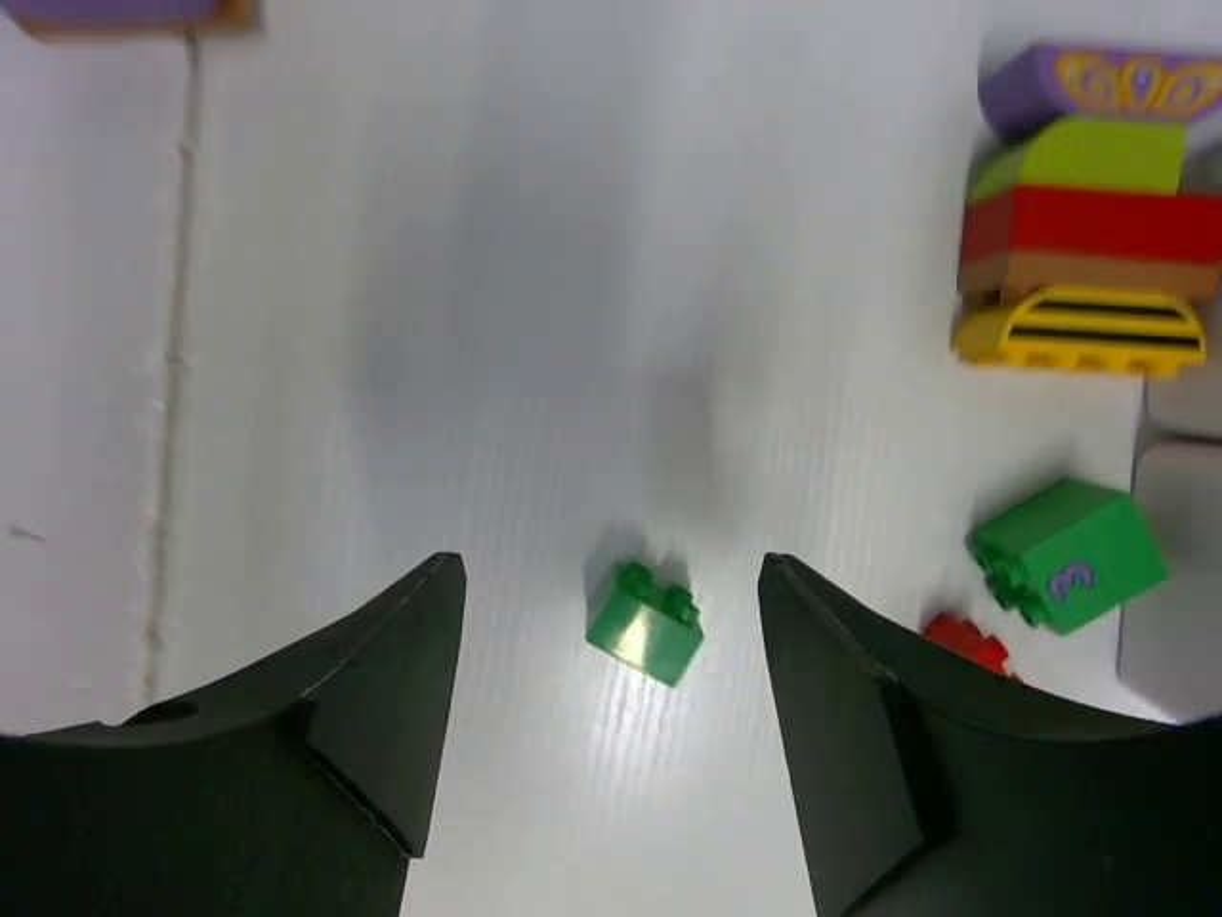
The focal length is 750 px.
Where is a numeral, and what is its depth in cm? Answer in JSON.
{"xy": [1085, 575], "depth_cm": 22.8}
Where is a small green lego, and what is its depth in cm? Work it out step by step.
Pixel: (644, 623)
Opposite edges: (605, 598), (697, 649)
Size in the image = √((697 − 605)² + (649 − 598)²) = 105 px
True size ≈ 3.2 cm
Distance = focal length × true size ÷ size in the image = 750 × 3.2 ÷ 105 = 22.9 cm
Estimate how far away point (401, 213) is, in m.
0.236
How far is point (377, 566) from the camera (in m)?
0.250
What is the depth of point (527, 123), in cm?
23.5
